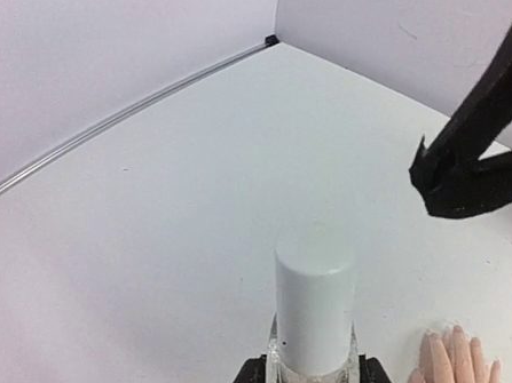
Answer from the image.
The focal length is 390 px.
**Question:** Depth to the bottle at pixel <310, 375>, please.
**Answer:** 2.9 in

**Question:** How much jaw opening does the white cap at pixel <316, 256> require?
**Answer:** 0.6 in

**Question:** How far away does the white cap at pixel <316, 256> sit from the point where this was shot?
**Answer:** 2.7 in

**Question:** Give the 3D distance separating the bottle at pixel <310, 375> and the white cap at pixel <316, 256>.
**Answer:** 1.1 in

